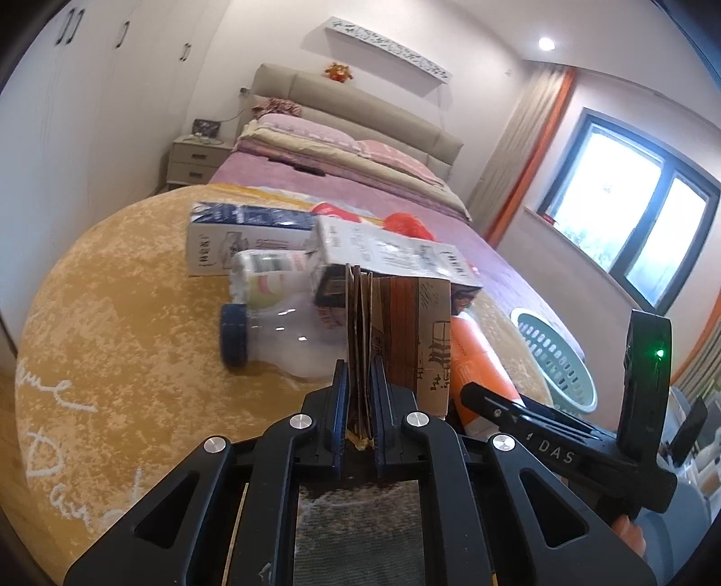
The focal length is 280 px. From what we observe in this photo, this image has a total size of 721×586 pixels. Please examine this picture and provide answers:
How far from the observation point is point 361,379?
4.19 inches

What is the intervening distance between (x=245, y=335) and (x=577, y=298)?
220.8 centimetres

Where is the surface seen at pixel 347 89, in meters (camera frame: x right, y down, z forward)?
(-0.104, -1.630, 1.706)

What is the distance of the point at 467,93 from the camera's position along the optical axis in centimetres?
197.3

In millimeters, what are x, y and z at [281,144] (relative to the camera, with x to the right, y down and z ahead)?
(-441, -853, 1325)

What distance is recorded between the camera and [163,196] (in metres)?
0.265

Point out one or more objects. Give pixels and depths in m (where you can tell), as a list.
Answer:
- cup (478,361): 0.199 m
- folded cardboard (397,334): 0.123 m
- rug (113,316)
- basket (559,356): 0.519 m
- milk carton (392,257): 0.193 m
- clear bottle (280,343)

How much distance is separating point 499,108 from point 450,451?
3.199 metres

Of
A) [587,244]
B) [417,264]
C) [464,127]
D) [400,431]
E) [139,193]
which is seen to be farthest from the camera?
[464,127]

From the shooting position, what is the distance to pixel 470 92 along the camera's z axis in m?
1.971

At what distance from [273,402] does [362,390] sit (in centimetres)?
8.7

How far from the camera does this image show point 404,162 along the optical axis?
173.1 centimetres

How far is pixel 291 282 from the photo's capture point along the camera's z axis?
0.191m

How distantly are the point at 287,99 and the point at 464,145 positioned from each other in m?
1.742

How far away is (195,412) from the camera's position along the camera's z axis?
0.133 m

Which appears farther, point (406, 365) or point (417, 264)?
point (417, 264)

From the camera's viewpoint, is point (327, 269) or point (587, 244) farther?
point (587, 244)

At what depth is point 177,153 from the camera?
1468 millimetres
